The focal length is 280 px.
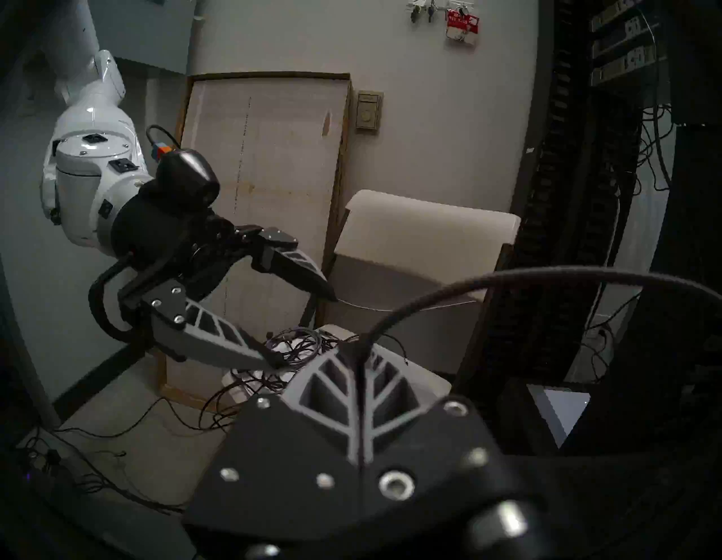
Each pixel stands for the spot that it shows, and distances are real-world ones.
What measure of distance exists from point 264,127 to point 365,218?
47.0 centimetres

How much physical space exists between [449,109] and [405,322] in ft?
2.623

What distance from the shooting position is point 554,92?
66.8 centimetres

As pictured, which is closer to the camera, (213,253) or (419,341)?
(213,253)

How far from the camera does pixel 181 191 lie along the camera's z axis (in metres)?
0.174

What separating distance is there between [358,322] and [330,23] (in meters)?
1.116

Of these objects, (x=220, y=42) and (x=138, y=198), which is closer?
(x=138, y=198)

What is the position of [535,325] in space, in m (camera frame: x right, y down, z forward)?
(0.606, 0.179, 0.877)

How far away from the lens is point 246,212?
922 mm

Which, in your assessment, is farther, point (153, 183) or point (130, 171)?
point (130, 171)

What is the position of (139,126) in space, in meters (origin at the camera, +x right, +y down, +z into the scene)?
(-0.861, -0.576, 0.919)

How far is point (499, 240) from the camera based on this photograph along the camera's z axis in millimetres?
603

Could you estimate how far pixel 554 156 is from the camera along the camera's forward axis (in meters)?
0.728

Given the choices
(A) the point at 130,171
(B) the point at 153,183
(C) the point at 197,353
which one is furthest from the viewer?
(A) the point at 130,171

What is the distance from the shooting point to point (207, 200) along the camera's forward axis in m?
0.187

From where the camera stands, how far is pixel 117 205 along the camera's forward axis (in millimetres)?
183

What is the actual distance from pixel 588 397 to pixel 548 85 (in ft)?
3.207

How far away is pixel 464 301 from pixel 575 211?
1.551ft

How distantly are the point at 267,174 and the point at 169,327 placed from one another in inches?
33.65

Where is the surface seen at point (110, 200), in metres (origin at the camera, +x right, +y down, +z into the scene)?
(-0.191, -0.056, 0.182)

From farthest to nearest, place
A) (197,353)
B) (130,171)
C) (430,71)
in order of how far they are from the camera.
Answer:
(430,71) → (130,171) → (197,353)

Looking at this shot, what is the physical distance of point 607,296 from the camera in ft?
3.144

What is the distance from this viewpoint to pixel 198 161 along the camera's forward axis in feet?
0.591
